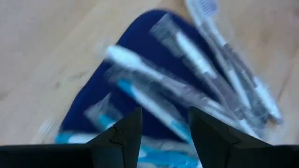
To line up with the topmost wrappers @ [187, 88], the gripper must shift right.
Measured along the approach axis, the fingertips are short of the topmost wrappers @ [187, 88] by 0.043 meters.
